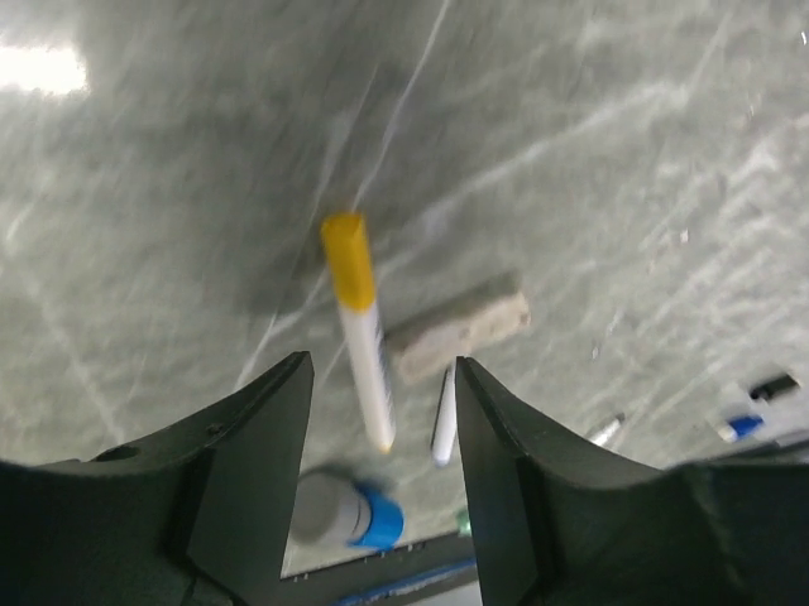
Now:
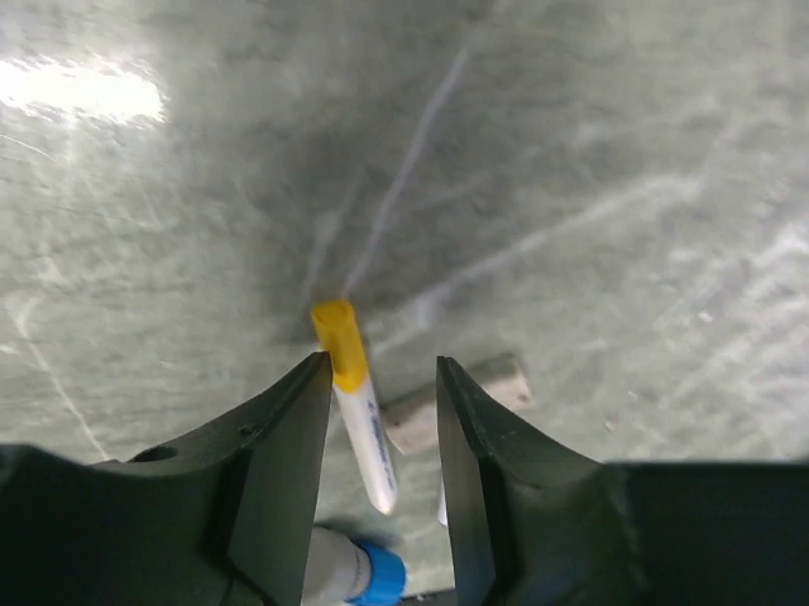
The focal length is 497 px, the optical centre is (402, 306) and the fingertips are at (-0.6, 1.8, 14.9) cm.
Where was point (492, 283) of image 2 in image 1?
[496, 197]
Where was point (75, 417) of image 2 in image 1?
[65, 355]
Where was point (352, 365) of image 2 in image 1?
[360, 284]
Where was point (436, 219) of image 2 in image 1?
[447, 121]
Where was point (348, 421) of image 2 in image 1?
[352, 347]
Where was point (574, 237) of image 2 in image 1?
[574, 148]
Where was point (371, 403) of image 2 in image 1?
[376, 327]
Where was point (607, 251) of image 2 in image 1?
[602, 164]
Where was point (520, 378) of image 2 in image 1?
[520, 297]
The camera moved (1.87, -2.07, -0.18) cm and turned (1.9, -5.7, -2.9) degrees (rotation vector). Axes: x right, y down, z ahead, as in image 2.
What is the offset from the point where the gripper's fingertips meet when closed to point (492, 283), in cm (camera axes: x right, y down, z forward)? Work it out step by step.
Match in image 1: (496, 197)
Lens distortion: small
Corrected for the turn = (496, 197) rotated by (-1.9, 5.7, 2.9) degrees = (553, 218)
Parallax in y = 218 - 283 = -65 px
Pixels from centre = 218 - 306 = -88 px
Depth = (focal length × move down - pixels from centre × move ahead) / parallax = (497 × (-2.07) - (-88) × (-0.18)) / (-65) = (-1028.79 - 15.84) / (-65) = -1044.63 / (-65) = 16.1 cm
Right of the camera = (x - centre x) × depth / focal length = (492 - 402) × 16.1 / 497 = 2.9 cm
Down from the camera = (y - centre y) × depth / focal length = (283 - 306) × 16.1 / 497 = -0.7 cm
From the fingertips = (right, down, depth) - fingertips = (2.9, -0.7, 16.1) - (-0.6, 1.8, 14.9) = (3.5, -2.5, 1.2) cm
Between the fingers? no
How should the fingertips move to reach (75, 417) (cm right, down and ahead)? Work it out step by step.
Match in image 1: (65, 355)
Lens distortion: small
Corrected for the turn = (65, 355) rotated by (-1.9, 5.7, 2.9) degrees = (130, 353)
Parallax in y = 353 - 417 = -64 px
Pixels from centre = 353 - 306 = 47 px
Depth = (focal length × move down - pixels from centre × move ahead) / parallax = (497 × (-2.07) - 47 × (-0.18)) / (-64) = (-1028.79 - (-8.46)) / (-64) = -1020.33 / (-64) = 15.9 cm
Right of the camera = (x - centre x) × depth / focal length = (75 - 402) × 15.9 / 497 = -10.5 cm
Down from the camera = (y - centre y) × depth / focal length = (417 - 306) × 15.9 / 497 = 3.6 cm
From the fingertips = (right, down, depth) - fingertips = (-10.5, 3.6, 15.9) - (-0.6, 1.8, 14.9) = (-9.9, 1.8, 1.0) cm
Between the fingers? no
